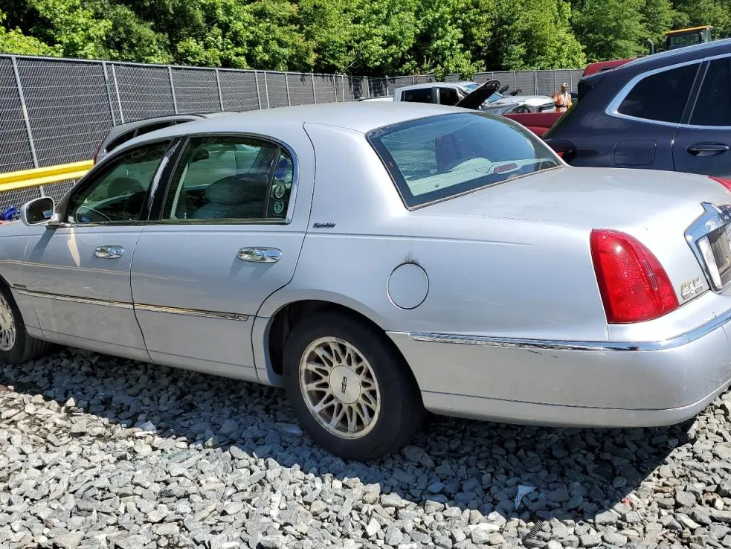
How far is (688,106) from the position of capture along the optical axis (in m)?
4.97

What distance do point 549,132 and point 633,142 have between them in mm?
757

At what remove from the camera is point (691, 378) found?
2.69 meters

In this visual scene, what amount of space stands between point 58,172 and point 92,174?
8505 mm

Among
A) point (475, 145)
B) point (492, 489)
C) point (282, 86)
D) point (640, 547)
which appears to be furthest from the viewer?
point (282, 86)

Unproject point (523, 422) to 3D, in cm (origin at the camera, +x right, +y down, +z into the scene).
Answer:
(62, 58, 291)

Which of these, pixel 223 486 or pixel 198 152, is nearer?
pixel 223 486

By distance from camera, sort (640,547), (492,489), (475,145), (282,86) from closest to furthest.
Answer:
1. (640,547)
2. (492,489)
3. (475,145)
4. (282,86)

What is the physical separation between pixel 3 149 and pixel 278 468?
36.5 feet

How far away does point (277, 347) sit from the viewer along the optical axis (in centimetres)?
368

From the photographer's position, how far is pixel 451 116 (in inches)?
158

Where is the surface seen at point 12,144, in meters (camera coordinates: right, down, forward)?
(-5.99, -2.19, 12.74)

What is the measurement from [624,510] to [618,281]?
95 cm

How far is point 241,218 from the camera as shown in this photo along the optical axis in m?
3.73

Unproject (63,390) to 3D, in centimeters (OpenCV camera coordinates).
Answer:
(-192, 74, 471)

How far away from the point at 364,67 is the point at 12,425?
3374 cm

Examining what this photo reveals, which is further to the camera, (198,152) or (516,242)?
(198,152)

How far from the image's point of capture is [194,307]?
3.78 meters

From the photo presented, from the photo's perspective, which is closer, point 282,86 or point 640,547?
point 640,547

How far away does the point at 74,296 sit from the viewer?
14.6 feet

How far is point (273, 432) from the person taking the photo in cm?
385

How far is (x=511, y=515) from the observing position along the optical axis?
2981 millimetres

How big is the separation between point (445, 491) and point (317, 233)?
1268 mm
